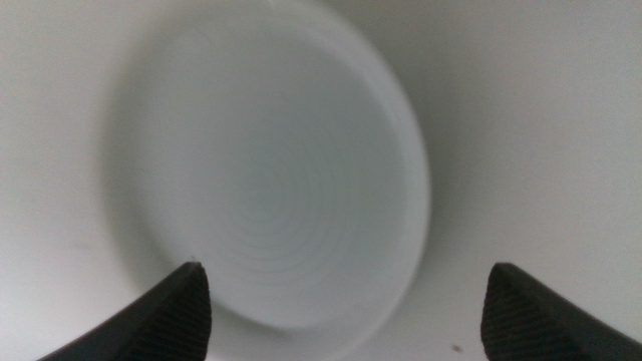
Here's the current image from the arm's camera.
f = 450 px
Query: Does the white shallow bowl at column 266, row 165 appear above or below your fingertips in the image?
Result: above
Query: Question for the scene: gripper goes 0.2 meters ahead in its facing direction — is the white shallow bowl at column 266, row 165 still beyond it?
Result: no
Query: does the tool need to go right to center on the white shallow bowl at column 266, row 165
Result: no
